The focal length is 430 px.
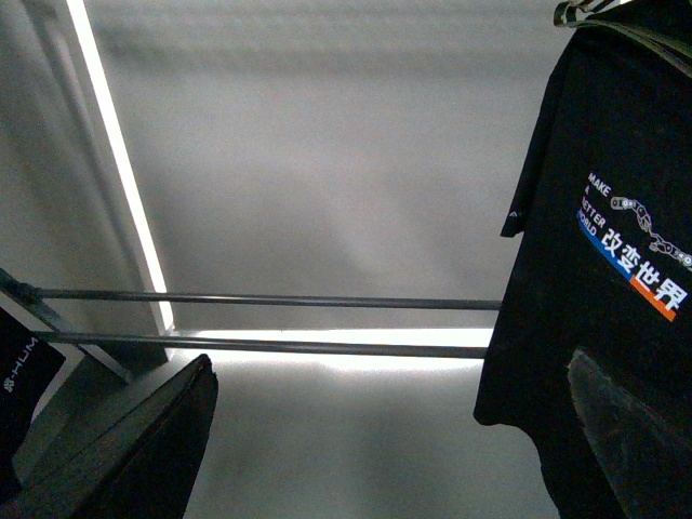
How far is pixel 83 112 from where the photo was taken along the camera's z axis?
122.5 centimetres

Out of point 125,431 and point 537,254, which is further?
point 537,254

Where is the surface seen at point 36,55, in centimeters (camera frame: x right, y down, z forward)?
(-83.3, -56.1, 114.5)

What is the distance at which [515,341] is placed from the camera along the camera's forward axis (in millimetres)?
785

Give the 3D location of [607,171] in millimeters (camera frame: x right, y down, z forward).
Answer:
(356, -128, 584)

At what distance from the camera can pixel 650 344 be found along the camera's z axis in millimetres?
542

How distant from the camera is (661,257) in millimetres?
515

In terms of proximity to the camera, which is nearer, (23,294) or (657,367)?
(657,367)

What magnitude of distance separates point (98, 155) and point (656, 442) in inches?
59.10

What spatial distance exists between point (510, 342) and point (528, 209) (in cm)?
24.5

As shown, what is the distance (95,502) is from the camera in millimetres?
61

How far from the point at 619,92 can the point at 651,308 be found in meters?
0.275

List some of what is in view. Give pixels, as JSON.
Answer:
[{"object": "coat hanger", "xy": [583, 10]}]

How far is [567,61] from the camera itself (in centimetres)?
60.7

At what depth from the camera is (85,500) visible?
0.197ft

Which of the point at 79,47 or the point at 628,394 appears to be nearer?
the point at 628,394

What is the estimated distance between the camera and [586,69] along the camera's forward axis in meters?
0.573
